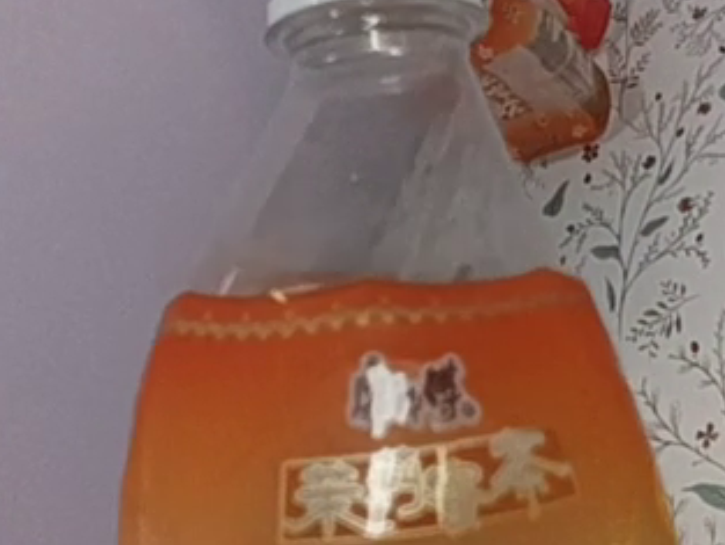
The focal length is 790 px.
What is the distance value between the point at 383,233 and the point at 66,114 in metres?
0.608

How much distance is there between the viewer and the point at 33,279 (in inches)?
23.96

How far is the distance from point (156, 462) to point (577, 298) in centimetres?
4.1

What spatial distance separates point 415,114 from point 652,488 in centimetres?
4.8

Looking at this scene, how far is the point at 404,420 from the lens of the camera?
61 mm

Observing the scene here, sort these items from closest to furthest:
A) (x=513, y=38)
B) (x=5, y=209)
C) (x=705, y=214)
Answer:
(x=705, y=214) → (x=513, y=38) → (x=5, y=209)

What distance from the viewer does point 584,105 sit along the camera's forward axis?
554 millimetres

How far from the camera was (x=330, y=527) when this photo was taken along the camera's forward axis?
0.057 meters

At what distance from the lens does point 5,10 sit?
579mm

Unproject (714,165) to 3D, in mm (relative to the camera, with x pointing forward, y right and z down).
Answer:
(485, 233, -71)

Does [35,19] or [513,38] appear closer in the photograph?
[513,38]

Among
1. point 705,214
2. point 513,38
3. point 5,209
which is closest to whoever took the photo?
point 705,214

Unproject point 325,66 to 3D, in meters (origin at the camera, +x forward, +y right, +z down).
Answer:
(0.095, -0.005, -0.025)

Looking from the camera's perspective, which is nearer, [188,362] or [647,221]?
[188,362]

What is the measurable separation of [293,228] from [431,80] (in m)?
0.028

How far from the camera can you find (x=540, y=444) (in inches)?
2.41

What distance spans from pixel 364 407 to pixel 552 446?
1.5cm

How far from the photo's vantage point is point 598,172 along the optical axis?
56.9 cm

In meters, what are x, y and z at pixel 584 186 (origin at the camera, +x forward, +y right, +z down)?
(0.574, 0.166, -0.065)

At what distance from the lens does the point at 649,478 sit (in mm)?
64

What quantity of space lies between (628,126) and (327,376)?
21.78 inches

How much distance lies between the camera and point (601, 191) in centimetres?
56.0

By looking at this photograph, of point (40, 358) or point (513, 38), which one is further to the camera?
point (40, 358)
